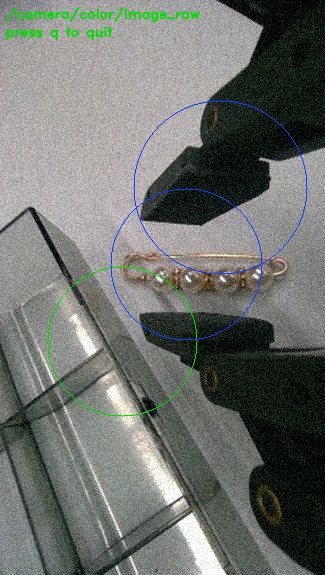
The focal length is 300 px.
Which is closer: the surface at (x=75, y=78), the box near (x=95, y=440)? the box near (x=95, y=440)
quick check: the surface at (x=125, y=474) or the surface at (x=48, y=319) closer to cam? the surface at (x=125, y=474)
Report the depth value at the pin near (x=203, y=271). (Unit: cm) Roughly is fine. approx. 13 centimeters
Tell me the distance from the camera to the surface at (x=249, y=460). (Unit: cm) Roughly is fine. approx. 11 centimeters
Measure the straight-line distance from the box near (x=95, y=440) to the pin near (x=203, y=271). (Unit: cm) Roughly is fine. approx. 9 centimeters
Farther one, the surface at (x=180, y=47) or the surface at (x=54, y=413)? the surface at (x=180, y=47)
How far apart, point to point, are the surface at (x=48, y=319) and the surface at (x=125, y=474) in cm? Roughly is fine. approx. 8 centimeters
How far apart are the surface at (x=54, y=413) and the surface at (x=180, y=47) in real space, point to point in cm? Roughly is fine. approx. 23 centimeters
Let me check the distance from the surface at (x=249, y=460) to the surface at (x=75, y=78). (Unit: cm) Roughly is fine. approx. 26 centimeters
